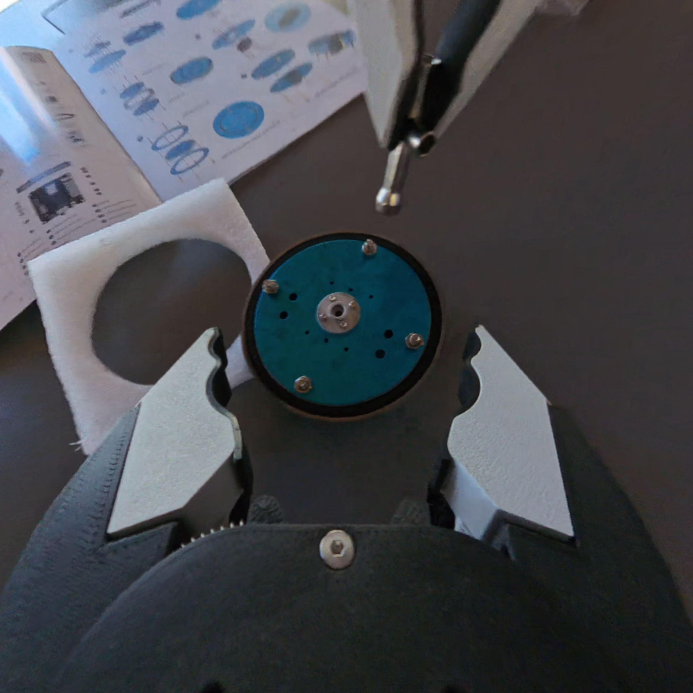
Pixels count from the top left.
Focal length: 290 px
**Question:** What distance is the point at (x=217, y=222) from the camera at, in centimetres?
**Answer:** 16.8

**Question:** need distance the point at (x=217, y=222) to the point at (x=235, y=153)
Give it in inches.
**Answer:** 3.0

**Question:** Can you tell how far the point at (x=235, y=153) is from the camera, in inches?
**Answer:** 8.2

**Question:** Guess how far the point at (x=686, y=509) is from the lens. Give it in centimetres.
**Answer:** 11.6

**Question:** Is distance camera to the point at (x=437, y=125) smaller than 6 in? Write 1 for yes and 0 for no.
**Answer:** 1

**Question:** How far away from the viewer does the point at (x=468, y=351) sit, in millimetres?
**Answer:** 125

